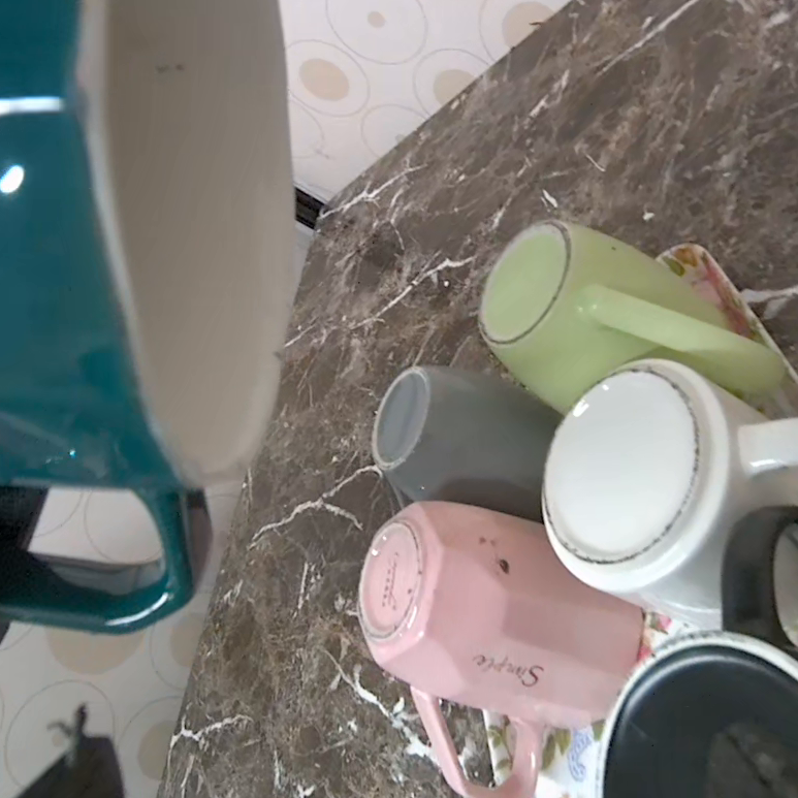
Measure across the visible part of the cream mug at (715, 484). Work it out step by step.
True span ≈ 7.3 cm
Opposite edges: (672, 616), (743, 403)
Span in pixels = √((743 − 672)² + (616 − 403)²) = 225 px
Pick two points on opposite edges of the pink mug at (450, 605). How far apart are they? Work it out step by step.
True span ≈ 11.9 cm
Opposite edges: (376, 533), (575, 727)
Span in pixels = √((575 − 376)² + (727 − 533)²) = 278 px
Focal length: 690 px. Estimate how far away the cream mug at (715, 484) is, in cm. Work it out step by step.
Distance from the camera = focal length × true span ÷ span in pixels = 690 × 7.3 ÷ 225 = 22.4 cm
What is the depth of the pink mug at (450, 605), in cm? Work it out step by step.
Distance from the camera = focal length × true span ÷ span in pixels = 690 × 11.9 ÷ 278 = 29.5 cm
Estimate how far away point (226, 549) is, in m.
0.790
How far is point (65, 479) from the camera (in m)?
0.079
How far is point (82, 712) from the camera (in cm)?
73.9
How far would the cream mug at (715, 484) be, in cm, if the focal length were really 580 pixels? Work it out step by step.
Distance from the camera = focal length × true span ÷ span in pixels = 580 × 7.3 ÷ 225 = 18.8 cm
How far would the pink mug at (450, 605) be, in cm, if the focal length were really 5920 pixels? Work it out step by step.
Distance from the camera = focal length × true span ÷ span in pixels = 5920 × 11.9 ÷ 278 = 253.4 cm
